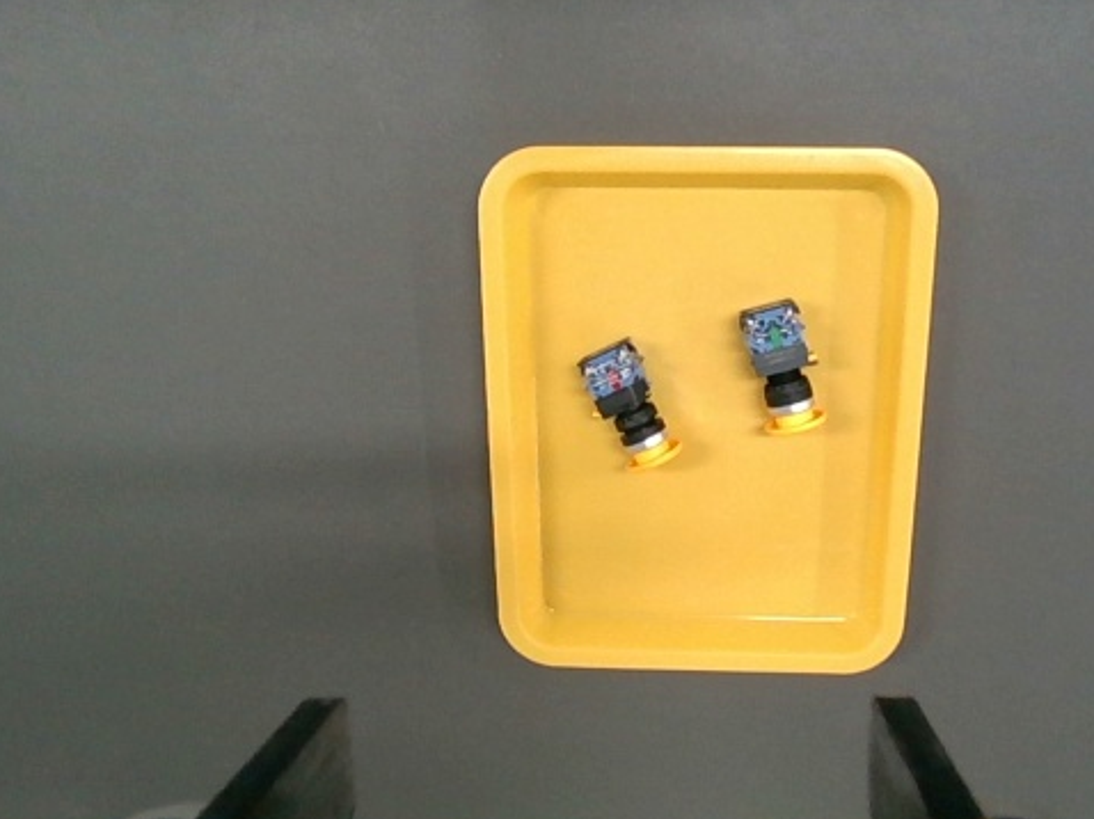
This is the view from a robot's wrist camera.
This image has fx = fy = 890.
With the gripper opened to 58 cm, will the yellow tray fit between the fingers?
Yes
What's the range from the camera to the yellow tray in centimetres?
That's 59.3 cm.
